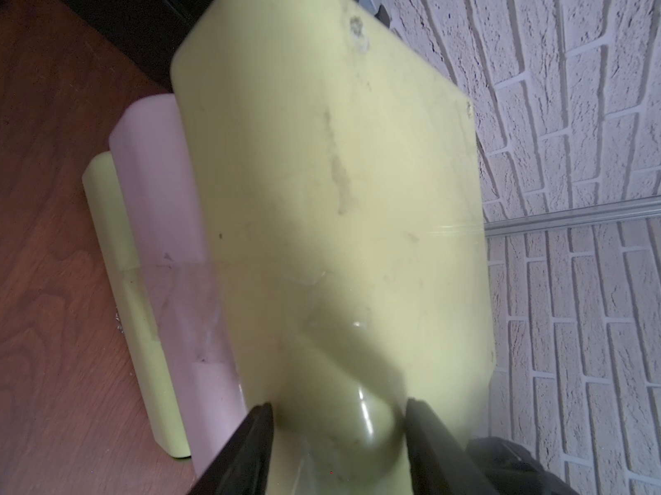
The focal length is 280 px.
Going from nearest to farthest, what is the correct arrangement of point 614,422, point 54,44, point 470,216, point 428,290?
point 428,290, point 470,216, point 54,44, point 614,422

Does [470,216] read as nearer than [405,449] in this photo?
No

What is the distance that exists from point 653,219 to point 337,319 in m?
0.842

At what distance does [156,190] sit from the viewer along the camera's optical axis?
0.421ft

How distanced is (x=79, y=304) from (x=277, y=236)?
0.217 meters

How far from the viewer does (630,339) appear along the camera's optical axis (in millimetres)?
526

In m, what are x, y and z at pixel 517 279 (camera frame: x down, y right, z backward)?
(0.078, 0.483, -0.695)

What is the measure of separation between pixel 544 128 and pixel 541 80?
9.7cm

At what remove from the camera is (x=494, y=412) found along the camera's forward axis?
2.101 ft

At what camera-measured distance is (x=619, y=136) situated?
467 millimetres

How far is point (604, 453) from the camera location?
1.638ft

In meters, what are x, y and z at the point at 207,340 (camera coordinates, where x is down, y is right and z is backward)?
(0.040, -0.057, -0.130)

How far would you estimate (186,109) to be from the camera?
0.315 ft

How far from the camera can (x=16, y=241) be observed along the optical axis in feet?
0.634

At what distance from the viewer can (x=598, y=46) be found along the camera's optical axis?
0.369 metres

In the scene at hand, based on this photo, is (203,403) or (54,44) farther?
(54,44)

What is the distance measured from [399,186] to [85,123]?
260mm

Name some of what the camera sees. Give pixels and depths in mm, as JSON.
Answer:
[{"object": "pink drawer", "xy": [156, 193], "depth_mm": 129}, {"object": "cabinet", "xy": [337, 171], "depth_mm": 80}]
